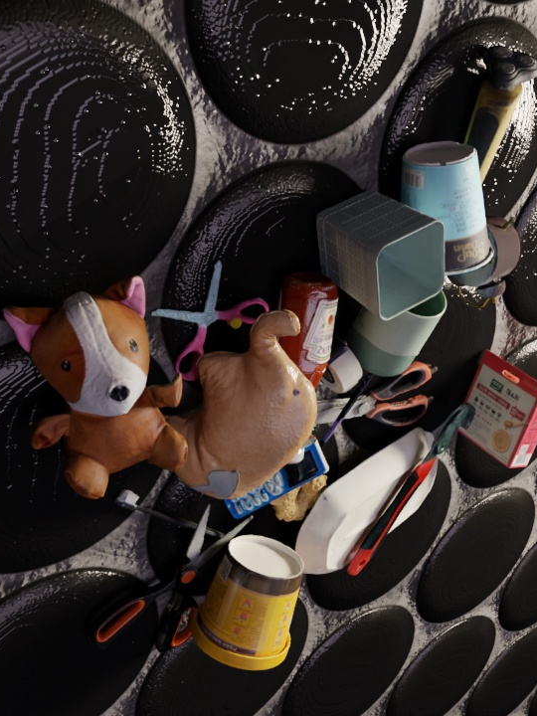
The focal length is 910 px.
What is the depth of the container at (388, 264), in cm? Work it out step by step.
Edges: (380, 194), (380, 319)
Actual size parallel to the image plane: about 12.9 cm
Size in pixels = 319 - 194 = 125 px
Depth = focal length * actual size / size in pixels = 910 * 12.9 / 125 = 93.9 cm
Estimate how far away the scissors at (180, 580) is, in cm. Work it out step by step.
Edges: (212, 507), (93, 636)
Actual size parallel to the image plane: about 20.5 cm
Size in pixels = sqrt((212 - 93)^2 + (636 - 507)^2) = 176 px
Depth = focal length * actual size / size in pixels = 910 * 20.5 / 176 = 106.0 cm
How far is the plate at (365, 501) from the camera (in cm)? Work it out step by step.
Edges: (295, 545), (432, 440)
Actual size parallel to the image plane: about 22.8 cm
Size in pixels = sqrt((432 - 295)^2 + (545 - 440)^2) = 173 px
Depth = focal length * actual size / size in pixels = 910 * 22.8 / 173 = 119.9 cm
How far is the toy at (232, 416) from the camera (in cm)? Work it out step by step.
Edges: (261, 315), (260, 485)
Actual size parallel to the image plane: about 17.3 cm
Size in pixels = sqrt((261 - 260)^2 + (485 - 315)^2) = 170 px
Depth = focal length * actual size / size in pixels = 910 * 17.3 / 170 = 92.6 cm
